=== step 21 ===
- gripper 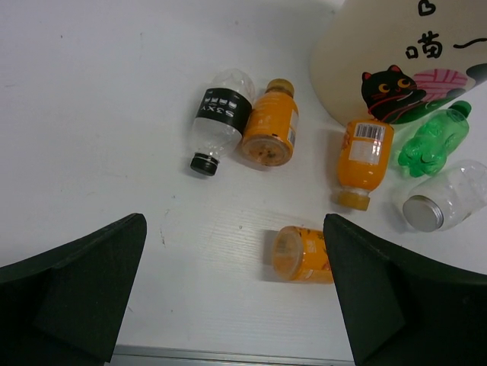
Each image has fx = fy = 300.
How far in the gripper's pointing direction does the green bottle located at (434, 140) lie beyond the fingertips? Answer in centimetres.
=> 25
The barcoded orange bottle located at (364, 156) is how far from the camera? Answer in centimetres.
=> 38
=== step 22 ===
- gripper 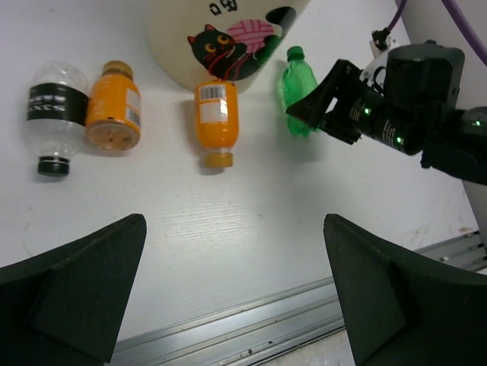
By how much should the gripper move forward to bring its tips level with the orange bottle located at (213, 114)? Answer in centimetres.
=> 25
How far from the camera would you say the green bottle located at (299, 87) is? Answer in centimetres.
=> 50
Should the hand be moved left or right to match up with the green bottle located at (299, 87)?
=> right
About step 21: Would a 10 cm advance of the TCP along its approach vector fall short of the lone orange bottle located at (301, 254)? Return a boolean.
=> false
